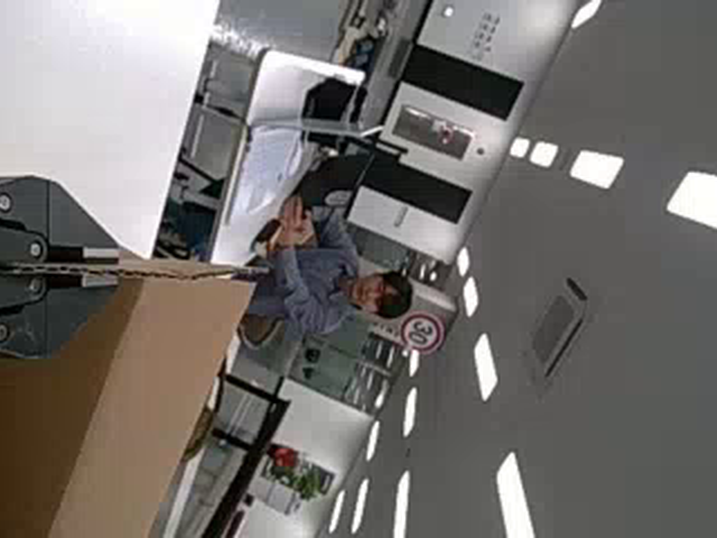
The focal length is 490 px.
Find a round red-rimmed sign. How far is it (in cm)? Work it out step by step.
Location: (422, 328)
Endpoints: (422, 312), (422, 353)
Apparent span = 353 − 312 = 41 px
True span ≈ 43.2 cm
Distance = focal length × true span / apparent span = 490 × 43.2 / 41 = 516.3 cm
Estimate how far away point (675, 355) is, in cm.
256.1
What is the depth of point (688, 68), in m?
3.810
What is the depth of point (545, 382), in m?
3.874
